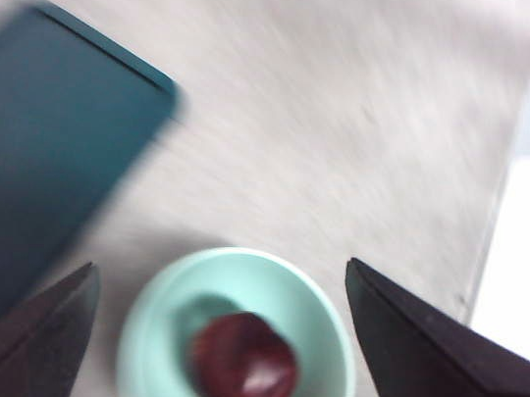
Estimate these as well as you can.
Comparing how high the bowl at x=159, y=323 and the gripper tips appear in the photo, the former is lower.
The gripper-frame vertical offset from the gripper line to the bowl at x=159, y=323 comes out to 123 millimeters down.
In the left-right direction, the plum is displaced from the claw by 10 millimeters to the right.
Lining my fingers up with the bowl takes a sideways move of 42 millimeters to the left.
